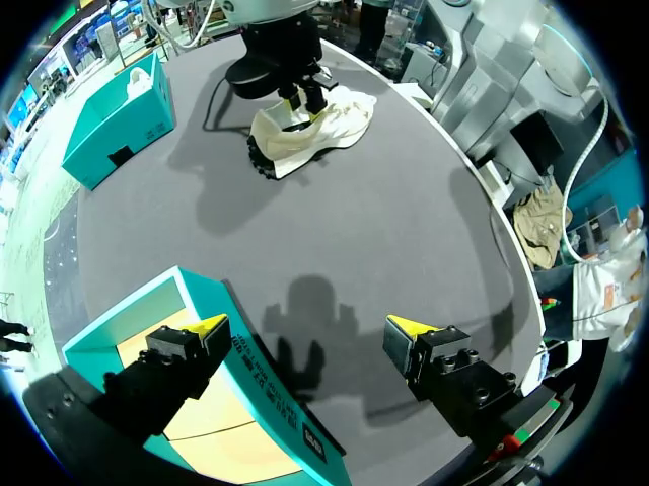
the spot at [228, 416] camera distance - 0.232m
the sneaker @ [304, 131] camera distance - 0.306m
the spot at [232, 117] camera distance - 0.398m
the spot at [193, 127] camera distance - 0.383m
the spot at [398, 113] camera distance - 0.458m
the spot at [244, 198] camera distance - 0.344m
